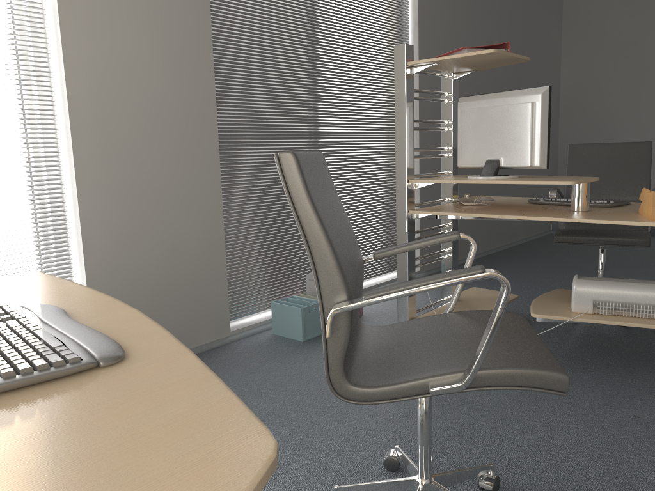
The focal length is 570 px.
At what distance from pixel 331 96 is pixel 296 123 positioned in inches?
15.3

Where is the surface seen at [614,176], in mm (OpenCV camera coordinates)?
(1789, -433, 3538)

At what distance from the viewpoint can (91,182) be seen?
2.56 meters

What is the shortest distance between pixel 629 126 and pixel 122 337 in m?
6.65

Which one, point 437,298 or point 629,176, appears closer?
point 629,176

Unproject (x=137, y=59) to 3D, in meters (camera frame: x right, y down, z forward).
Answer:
(-0.90, -0.88, 2.67)

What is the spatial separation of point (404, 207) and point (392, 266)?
1.60 m

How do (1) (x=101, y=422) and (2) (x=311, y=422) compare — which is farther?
(2) (x=311, y=422)

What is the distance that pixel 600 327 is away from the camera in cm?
325

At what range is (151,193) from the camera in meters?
2.79

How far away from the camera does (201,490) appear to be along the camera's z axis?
531 millimetres

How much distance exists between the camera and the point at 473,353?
1.39 meters

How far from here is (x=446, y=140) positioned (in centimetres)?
327

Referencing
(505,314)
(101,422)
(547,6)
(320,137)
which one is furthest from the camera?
(547,6)

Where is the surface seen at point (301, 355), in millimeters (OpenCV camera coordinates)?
(-136, 574, 2969)

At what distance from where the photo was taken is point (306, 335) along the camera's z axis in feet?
10.5

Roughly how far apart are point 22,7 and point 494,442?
2.60m

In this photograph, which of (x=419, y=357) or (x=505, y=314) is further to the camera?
(x=505, y=314)

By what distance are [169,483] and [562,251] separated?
223 inches

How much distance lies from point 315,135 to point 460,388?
2.70m

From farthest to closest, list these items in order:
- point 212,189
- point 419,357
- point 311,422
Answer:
point 212,189
point 311,422
point 419,357

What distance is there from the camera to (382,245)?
4398mm

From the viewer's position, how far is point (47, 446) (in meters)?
0.62
